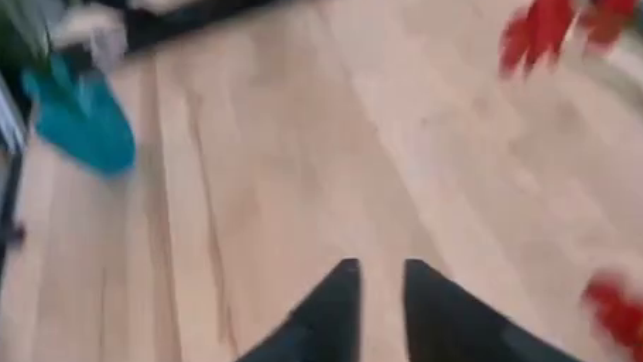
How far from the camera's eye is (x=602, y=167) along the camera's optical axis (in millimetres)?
398

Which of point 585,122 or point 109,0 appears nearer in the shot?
point 585,122

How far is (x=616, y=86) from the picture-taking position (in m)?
0.45

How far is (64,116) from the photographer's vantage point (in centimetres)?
46.4

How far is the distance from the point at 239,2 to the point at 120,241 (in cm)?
39.7

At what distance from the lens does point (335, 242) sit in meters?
0.42

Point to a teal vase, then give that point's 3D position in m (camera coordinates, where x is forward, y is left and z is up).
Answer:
(85,118), at (0.471, 0.237, 0.063)

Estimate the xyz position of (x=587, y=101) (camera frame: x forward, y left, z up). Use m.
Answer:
(0.446, -0.266, 0.080)

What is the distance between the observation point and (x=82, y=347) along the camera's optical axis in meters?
0.41

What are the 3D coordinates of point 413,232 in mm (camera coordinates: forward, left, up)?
(403, -83, -46)

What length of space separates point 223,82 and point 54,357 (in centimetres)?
35.8

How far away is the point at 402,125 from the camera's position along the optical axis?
19.02 inches

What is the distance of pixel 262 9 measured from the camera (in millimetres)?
683

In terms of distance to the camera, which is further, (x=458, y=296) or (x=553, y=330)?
(x=553, y=330)

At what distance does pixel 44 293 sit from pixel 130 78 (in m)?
0.32

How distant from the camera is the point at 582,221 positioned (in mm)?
372

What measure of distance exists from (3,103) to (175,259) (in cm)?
35.4

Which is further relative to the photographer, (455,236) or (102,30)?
(102,30)
